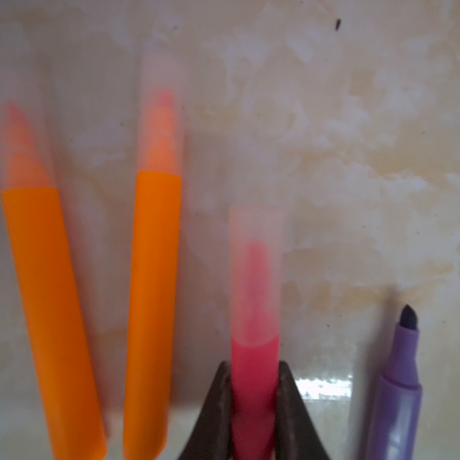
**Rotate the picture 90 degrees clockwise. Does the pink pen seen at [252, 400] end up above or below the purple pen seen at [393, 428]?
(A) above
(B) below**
A

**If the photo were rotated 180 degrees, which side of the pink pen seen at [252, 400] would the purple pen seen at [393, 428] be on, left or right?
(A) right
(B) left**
B

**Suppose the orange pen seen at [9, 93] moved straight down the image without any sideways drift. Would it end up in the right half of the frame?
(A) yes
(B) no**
B

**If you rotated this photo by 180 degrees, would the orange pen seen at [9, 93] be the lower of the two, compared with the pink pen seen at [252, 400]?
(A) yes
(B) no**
A

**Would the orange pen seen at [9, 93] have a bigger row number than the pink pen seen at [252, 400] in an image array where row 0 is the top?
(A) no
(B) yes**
A

